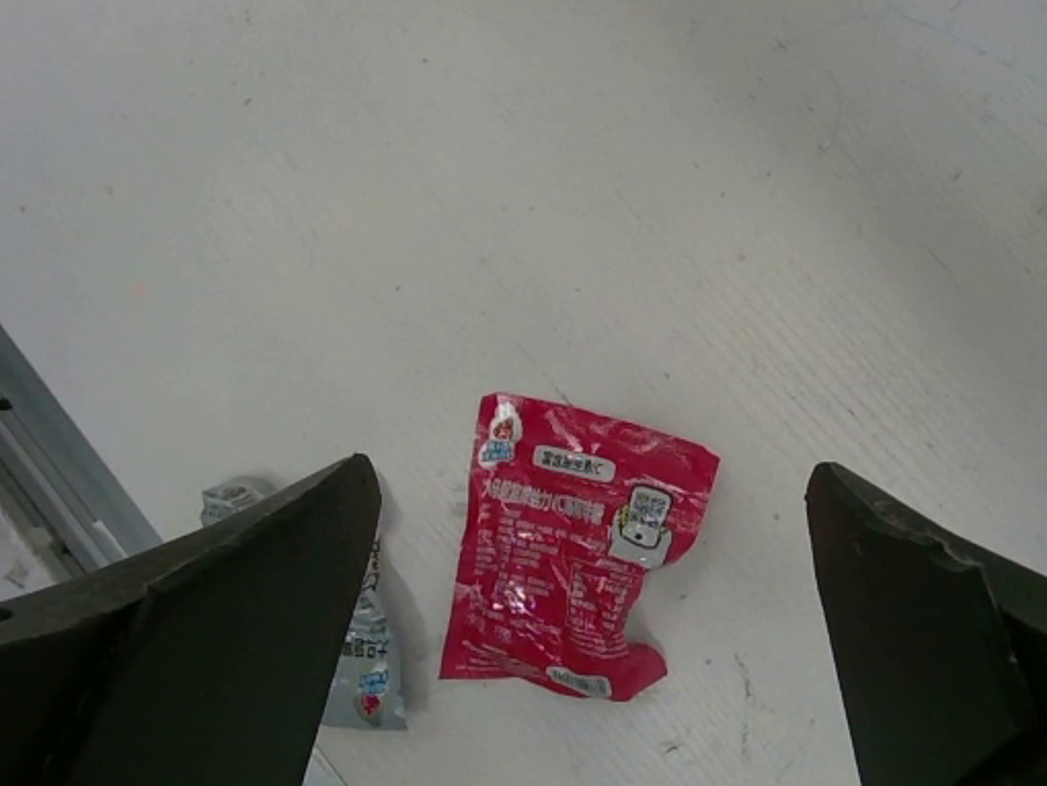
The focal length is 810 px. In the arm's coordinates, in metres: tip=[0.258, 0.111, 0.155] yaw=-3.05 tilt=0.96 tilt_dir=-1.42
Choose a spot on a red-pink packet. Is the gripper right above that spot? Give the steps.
Red-pink packet: pixel (573, 565)
Spot straight below the gripper: (640, 465)
Gap right in the picture ≈ -0.023 m
Gap up in the picture ≈ -0.034 m
Picture right, in the arm's axes = (cos(yaw), sin(yaw)) = (cos(-3.05), sin(-3.05)) = (-0.996, -0.091)
Picture up, in the arm's axes = (-sin(yaw), cos(yaw)) = (0.091, -0.996)
Move = gap right × picture right + gap up × picture up = -0.023 × (-0.996, -0.091) + (-0.034) × (0.091, -0.996) = (0.020, 0.036) m
Goal = tip + move = (0.258, 0.111) + (0.020, 0.036) = (0.278, 0.147) m
Distance to move = √(0.020² + 0.036²) = 0.041 m
Lined up (within 0.02 m)? 0.041 ≥ 0.02, so no
